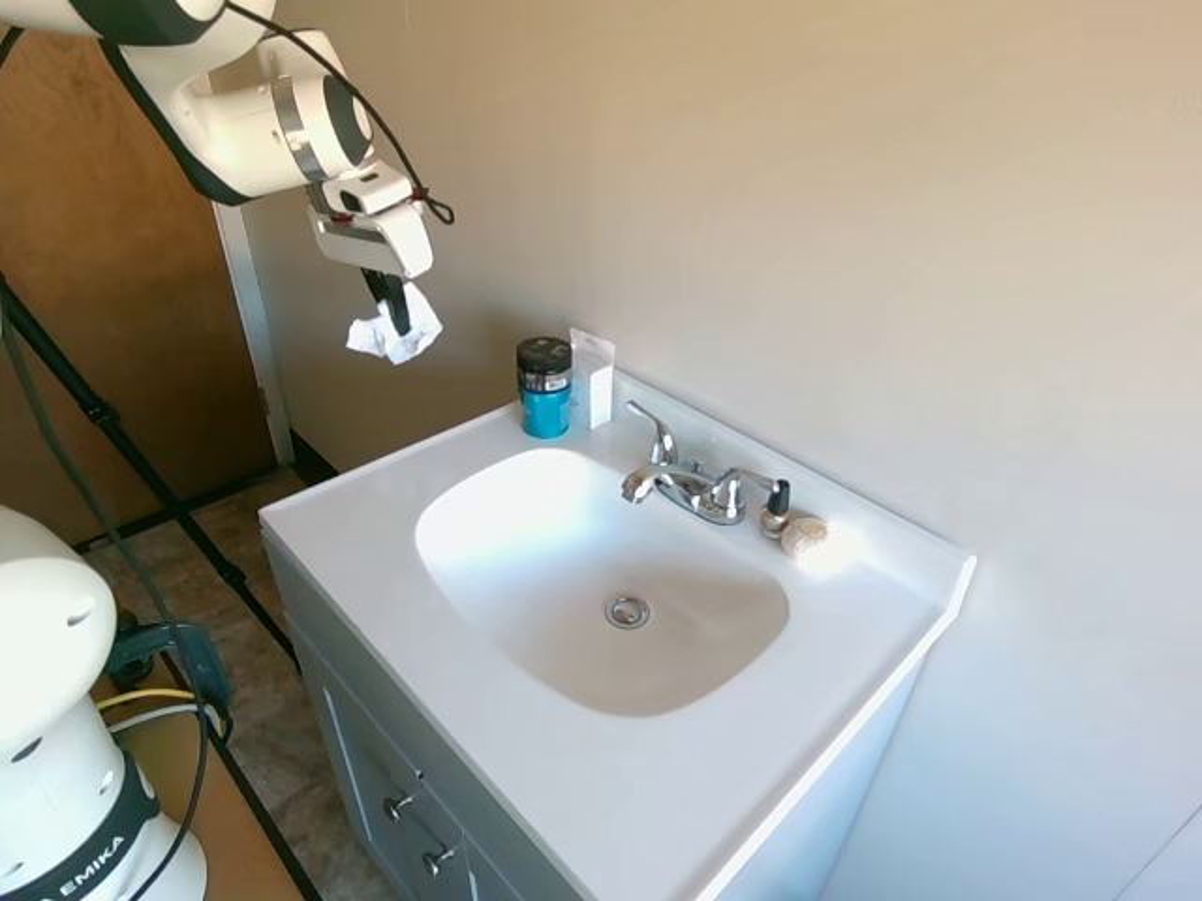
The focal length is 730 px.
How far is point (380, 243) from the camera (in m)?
0.83
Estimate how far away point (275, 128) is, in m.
0.68
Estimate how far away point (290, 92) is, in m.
0.69
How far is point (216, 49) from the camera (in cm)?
51.6
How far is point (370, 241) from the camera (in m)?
0.85
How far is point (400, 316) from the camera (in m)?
0.94
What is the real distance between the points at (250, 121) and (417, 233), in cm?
19.8
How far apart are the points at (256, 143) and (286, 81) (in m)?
0.07
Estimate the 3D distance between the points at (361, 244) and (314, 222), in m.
0.10
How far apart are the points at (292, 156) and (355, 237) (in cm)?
17.0
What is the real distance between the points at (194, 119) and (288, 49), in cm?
14.6
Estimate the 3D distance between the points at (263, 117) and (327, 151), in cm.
6.1
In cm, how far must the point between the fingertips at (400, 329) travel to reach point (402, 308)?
3.3
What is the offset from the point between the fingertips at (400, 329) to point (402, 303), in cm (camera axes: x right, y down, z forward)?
1.0, -2.9, -2.6
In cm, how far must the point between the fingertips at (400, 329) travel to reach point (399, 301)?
4.5
